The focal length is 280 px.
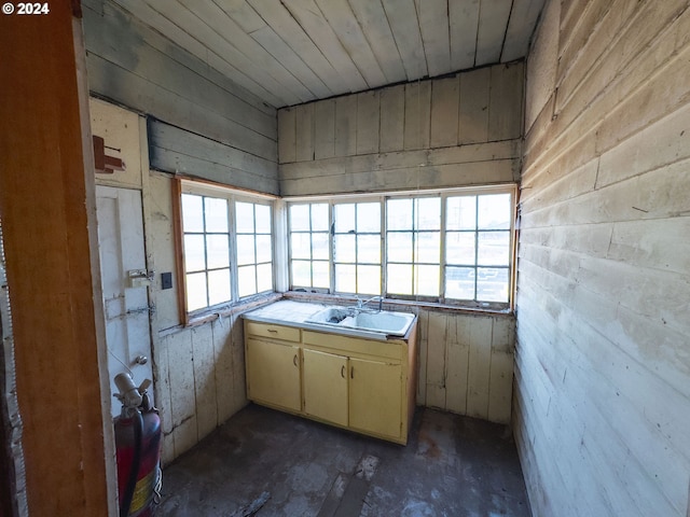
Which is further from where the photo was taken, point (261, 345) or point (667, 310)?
point (261, 345)

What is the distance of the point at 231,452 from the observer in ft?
6.48

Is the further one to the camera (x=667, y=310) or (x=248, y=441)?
(x=248, y=441)

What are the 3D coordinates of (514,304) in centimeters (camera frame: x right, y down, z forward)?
(130, 35, 217)

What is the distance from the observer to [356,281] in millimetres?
2727

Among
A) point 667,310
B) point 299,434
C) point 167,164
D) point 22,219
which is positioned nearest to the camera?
point 22,219

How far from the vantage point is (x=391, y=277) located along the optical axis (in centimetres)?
260

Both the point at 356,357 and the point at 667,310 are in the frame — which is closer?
the point at 667,310

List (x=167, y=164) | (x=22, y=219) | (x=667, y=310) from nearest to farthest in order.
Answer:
(x=22, y=219)
(x=667, y=310)
(x=167, y=164)

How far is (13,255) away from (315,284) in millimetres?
2546

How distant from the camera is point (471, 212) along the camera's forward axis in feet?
7.54

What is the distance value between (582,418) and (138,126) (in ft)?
8.18

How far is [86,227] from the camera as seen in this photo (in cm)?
46

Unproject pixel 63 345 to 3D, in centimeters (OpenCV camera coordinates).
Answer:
(-43, 13, 43)

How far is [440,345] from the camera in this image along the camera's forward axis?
2357 millimetres

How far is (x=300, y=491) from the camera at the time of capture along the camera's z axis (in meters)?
1.68

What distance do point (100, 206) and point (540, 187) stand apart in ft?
7.66

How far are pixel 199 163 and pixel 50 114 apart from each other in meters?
1.79

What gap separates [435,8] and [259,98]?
160 centimetres

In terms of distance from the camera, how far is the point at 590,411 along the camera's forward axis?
895 mm

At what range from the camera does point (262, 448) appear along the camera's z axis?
201 centimetres

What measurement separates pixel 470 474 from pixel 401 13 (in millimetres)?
2774

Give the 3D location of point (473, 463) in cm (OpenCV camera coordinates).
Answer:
(85, 135, 186)
